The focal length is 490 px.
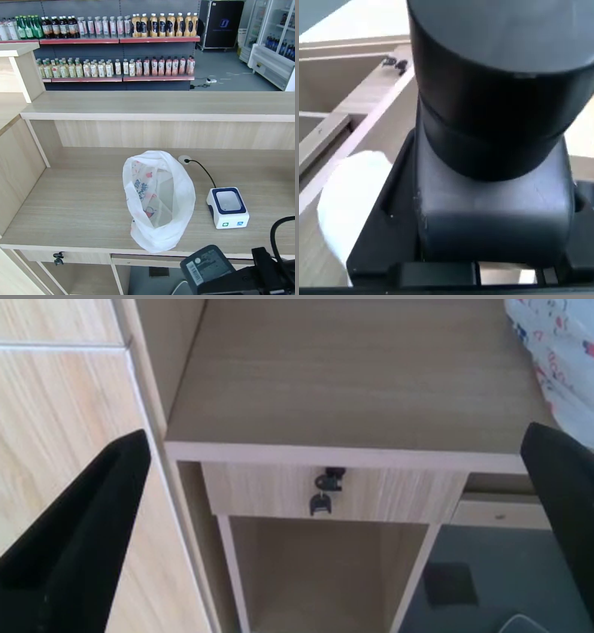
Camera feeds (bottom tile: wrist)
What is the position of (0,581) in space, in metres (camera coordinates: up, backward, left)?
(-0.019, -0.080, 0.050)

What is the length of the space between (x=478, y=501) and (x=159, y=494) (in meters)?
0.362

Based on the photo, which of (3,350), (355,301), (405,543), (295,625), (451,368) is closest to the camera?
(3,350)

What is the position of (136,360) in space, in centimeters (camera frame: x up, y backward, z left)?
(9.0, -41.6, 13.8)

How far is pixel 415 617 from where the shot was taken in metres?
1.085

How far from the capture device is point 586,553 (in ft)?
0.340

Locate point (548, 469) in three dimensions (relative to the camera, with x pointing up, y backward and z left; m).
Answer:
(-0.001, -0.120, -0.062)

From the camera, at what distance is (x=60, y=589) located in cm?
8.4

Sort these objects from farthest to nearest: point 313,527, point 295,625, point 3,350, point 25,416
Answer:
point 313,527, point 295,625, point 25,416, point 3,350

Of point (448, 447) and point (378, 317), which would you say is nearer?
point (448, 447)

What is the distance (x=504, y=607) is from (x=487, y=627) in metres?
0.069

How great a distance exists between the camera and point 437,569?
3.765 ft

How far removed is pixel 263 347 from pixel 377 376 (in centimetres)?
13.9

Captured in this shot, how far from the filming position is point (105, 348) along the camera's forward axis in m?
0.395

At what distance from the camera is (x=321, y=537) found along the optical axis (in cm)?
106.8

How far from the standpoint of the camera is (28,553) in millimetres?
86

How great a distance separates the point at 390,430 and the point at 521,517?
0.214 metres

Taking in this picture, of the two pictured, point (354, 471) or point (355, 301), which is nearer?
point (354, 471)

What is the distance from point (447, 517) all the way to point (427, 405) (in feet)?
0.482

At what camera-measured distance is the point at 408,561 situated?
743 millimetres

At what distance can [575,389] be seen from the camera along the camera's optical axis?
0.479m

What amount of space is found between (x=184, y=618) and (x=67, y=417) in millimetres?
446

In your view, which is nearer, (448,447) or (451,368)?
(448,447)
